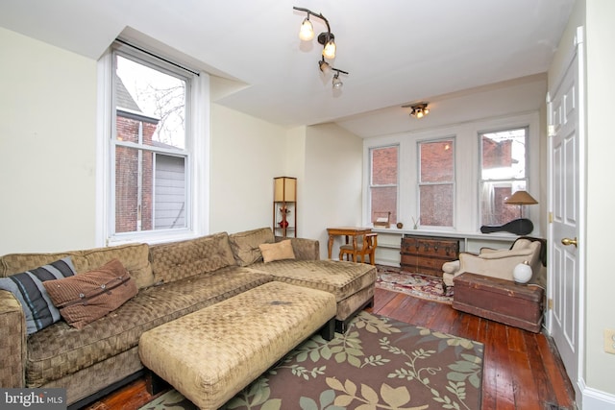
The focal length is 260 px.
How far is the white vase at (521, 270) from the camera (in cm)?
254.1
